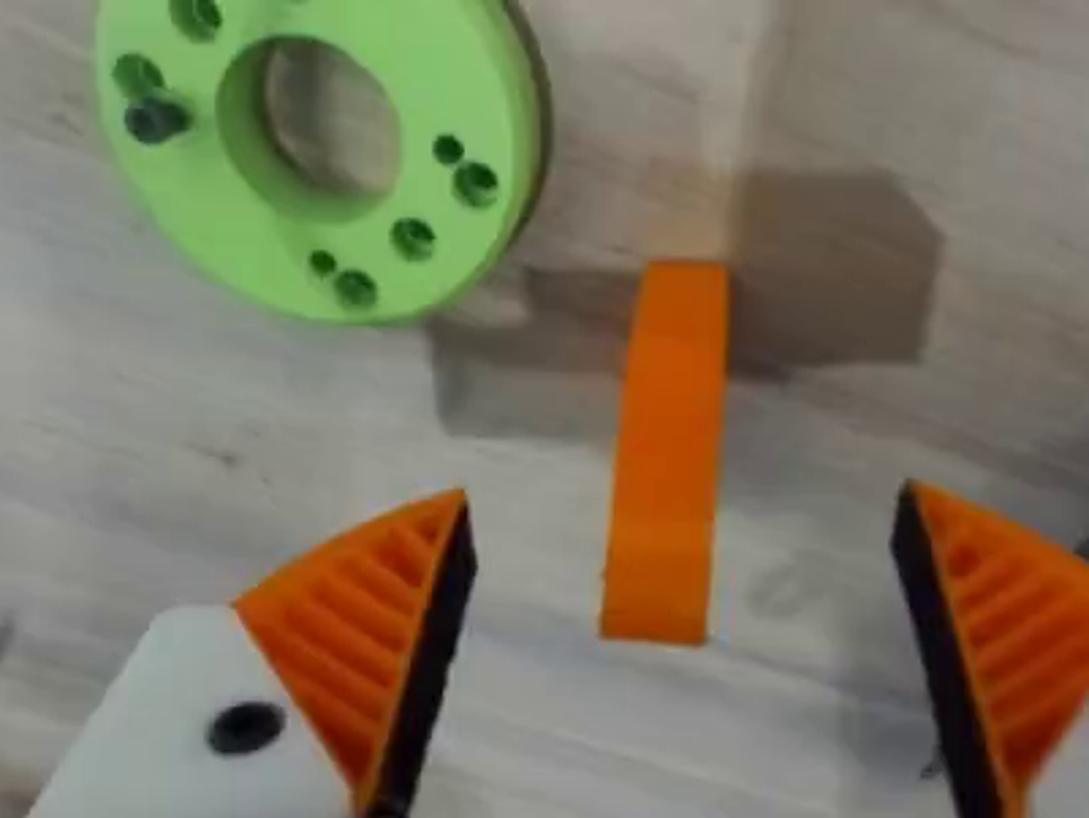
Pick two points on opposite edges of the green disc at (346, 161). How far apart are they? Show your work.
Actual size: about 8.8 cm
Edges: (120, 161), (539, 161)
Apparent size = 539 - 120 = 419 px
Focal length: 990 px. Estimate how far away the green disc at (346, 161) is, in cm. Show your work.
Distance from the camera = focal length * actual size / apparent size = 990 * 8.8 / 419 = 20.8 cm
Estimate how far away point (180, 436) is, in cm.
27.0
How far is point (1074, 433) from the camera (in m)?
0.251
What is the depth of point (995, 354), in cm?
24.1
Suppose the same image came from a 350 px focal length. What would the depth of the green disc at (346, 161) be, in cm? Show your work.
Distance from the camera = focal length * actual size / apparent size = 350 * 8.8 / 419 = 7.4 cm
